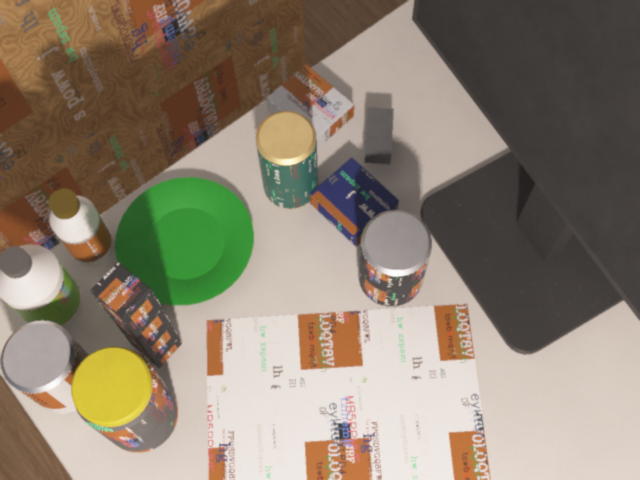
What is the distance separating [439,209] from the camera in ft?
3.41

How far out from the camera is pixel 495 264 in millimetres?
1011

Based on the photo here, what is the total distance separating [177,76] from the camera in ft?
5.17

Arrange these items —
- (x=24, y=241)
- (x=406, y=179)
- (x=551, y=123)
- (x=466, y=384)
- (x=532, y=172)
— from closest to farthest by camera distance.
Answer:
(x=551, y=123), (x=532, y=172), (x=466, y=384), (x=406, y=179), (x=24, y=241)

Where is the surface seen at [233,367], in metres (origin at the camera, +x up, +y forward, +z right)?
(-0.141, 0.979, -0.096)

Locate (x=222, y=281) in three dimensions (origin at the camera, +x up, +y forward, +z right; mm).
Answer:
(-47, 1005, -111)

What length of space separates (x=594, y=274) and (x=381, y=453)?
0.32 metres

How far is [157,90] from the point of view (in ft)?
5.14

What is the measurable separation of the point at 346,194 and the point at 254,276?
0.14m

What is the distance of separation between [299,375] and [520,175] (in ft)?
1.17

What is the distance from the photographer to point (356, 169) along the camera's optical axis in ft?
3.41

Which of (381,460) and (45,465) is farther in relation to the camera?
(45,465)

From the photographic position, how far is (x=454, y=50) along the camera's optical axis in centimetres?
92.7

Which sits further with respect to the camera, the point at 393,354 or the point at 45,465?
the point at 45,465

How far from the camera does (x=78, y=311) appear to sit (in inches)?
39.27

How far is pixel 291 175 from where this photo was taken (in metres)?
0.97

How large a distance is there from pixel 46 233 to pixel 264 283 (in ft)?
2.65
